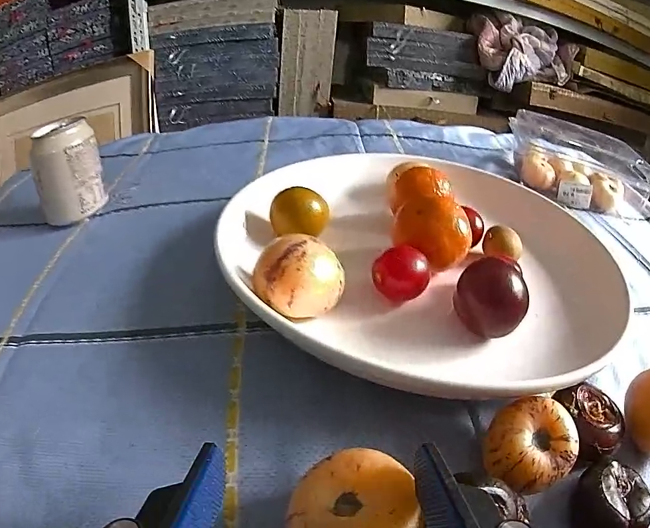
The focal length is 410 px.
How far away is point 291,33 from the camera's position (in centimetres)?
112.4

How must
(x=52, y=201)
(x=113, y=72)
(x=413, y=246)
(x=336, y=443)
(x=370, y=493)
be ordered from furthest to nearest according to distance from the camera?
(x=113, y=72) → (x=52, y=201) → (x=413, y=246) → (x=336, y=443) → (x=370, y=493)

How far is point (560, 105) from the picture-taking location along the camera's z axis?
43.05 inches

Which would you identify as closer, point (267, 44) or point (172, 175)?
point (172, 175)

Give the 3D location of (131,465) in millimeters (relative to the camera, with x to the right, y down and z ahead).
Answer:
(-81, 80, 140)

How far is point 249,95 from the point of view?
121.2 centimetres

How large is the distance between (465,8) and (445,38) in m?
0.20

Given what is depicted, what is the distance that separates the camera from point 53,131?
0.28 metres

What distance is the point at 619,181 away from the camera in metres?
0.40

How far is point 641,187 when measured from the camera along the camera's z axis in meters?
0.36

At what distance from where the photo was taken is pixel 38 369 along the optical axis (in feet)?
0.59

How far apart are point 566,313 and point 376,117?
114.3cm

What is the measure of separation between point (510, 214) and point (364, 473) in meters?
0.26

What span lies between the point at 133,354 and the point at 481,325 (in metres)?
0.18

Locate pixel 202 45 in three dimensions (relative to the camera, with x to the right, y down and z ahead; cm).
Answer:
(-36.5, -69.6, 110.2)

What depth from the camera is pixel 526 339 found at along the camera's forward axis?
0.20m

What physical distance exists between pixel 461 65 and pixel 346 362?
1.31 metres

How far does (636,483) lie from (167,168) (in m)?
0.47

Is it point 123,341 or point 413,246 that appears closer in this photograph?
point 123,341

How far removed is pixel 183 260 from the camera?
0.26 m

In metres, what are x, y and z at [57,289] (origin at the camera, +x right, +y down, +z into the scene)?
(-0.183, 0.009, 0.238)

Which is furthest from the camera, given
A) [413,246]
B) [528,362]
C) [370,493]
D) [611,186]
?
[611,186]

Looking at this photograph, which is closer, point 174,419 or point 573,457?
point 573,457
